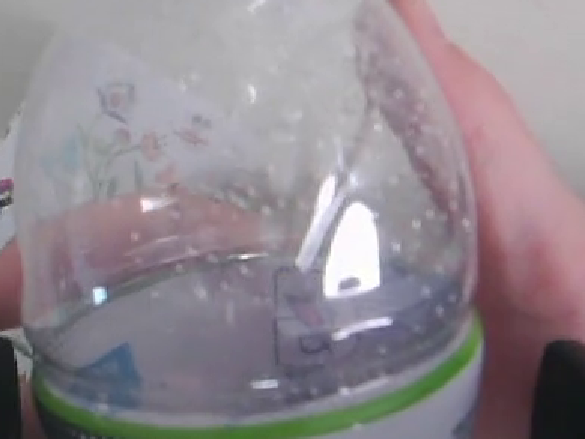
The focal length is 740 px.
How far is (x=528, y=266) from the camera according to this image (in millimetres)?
124

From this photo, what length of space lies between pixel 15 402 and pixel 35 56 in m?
0.166

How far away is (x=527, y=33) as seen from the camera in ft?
0.824

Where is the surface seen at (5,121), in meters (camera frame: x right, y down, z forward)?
(-0.096, -0.033, 0.245)

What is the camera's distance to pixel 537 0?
0.249m

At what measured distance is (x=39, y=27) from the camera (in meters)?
0.240

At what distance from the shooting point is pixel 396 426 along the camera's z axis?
0.092 m

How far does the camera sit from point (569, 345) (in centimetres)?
11.3

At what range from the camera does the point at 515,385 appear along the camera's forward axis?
0.384 ft

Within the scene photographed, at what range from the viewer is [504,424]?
12.1cm

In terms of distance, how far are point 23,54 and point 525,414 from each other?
0.644ft

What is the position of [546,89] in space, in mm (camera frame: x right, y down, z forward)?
(87, -45, 255)

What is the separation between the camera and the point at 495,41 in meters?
0.251

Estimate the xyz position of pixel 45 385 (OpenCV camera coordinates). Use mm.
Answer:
(-33, 22, 101)
